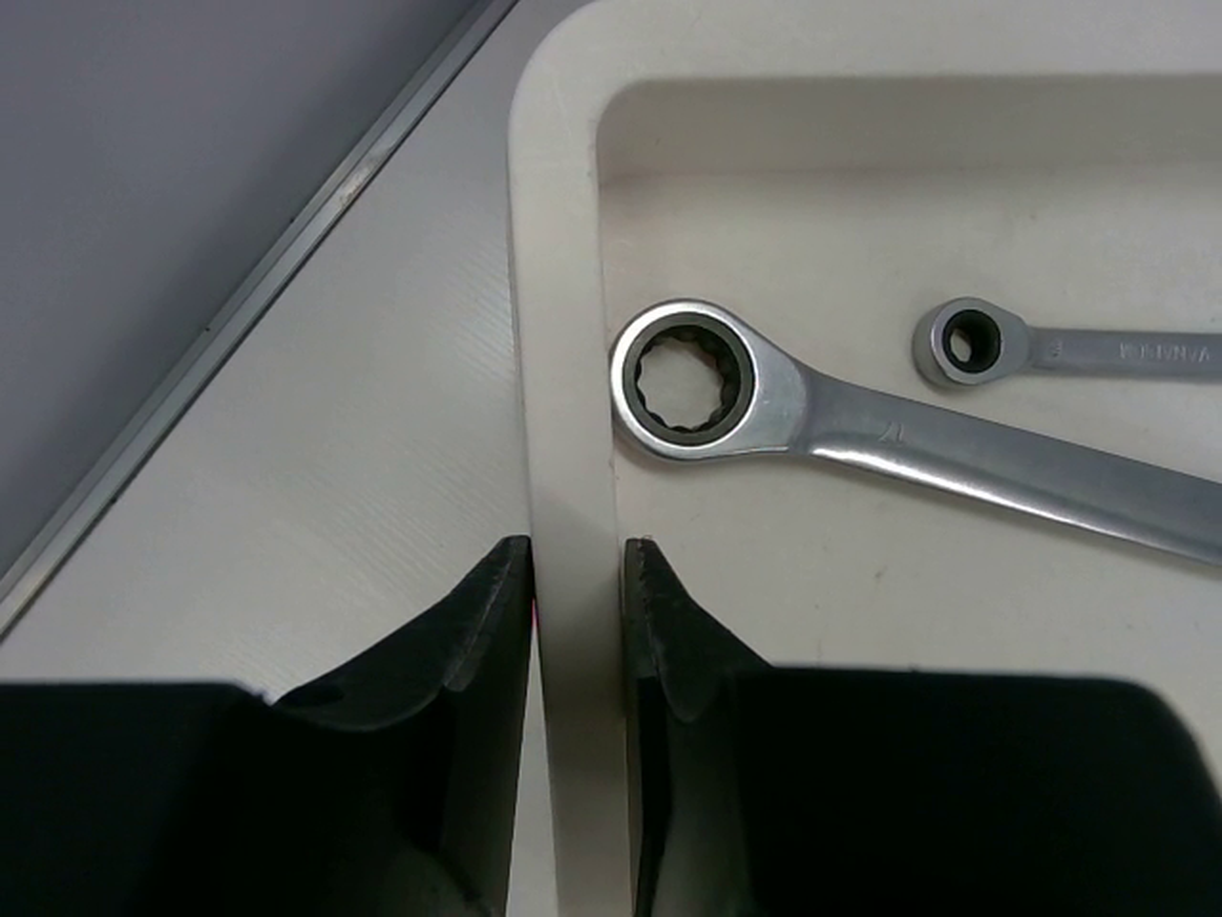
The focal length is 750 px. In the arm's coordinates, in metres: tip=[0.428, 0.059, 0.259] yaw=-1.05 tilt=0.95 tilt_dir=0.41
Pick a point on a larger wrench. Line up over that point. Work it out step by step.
Larger wrench: pixel (787, 409)
Spot straight below the gripper: (575, 555)
Error right in the picture ≈ 0.042 m
Error up in the picture ≈ 0.030 m
Picture right, in the arm's axes = (cos(yaw), sin(yaw)) = (cos(-1.05), sin(-1.05)) = (0.498, -0.867)
Picture up, in the arm's axes = (-sin(yaw), cos(yaw)) = (0.867, 0.498)
Move = error right * picture right + error up * picture up = 0.042 * (0.498, -0.867) + 0.030 * (0.867, 0.498) = (0.047, -0.021) m
Target = tip + move = (0.428, 0.059) + (0.047, -0.021) = (0.475, 0.038) m
Length of the move = sqrt(0.047^2 + (-0.021)^2) = 0.051 m
Lined up before the move (within 0.02 m)? 0.051 >= 0.02, so no
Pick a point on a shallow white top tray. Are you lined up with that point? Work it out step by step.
Shallow white top tray: pixel (825, 167)
Spot straight below the gripper: (575, 555)
Error right in the picture ≈ 0.054 m
Error up in the picture ≈ 0.084 m
Picture right, in the arm's axes = (cos(yaw), sin(yaw)) = (cos(-1.05), sin(-1.05)) = (0.498, -0.867)
Picture up, in the arm's axes = (-sin(yaw), cos(yaw)) = (0.867, 0.498)
Move = error right * picture right + error up * picture up = 0.054 * (0.498, -0.867) + 0.084 * (0.867, 0.498) = (0.100, -0.005) m
Target = tip + move = (0.428, 0.059) + (0.100, -0.005) = (0.528, 0.054) m
Length of the move = sqrt(0.100^2 + (-0.005)^2) = 0.100 m
Lined up (within 0.02 m)? 0.100 >= 0.02, so no
